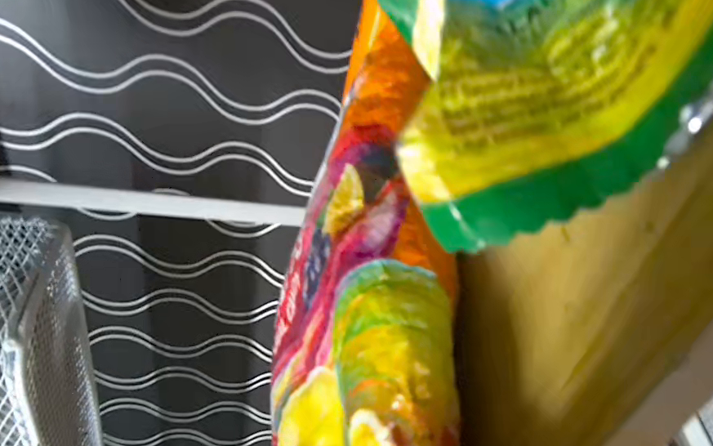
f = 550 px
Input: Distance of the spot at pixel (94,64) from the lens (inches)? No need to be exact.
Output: 14 inches, roughly.
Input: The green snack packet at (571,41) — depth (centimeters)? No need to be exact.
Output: Around 6 centimeters.
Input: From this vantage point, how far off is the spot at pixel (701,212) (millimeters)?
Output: I'd say 54 millimeters.
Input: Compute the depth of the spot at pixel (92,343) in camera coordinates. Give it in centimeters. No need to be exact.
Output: Its depth is about 47 centimeters.
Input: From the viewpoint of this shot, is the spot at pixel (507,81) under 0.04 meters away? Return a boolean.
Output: false
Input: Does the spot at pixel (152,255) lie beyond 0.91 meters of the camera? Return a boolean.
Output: false
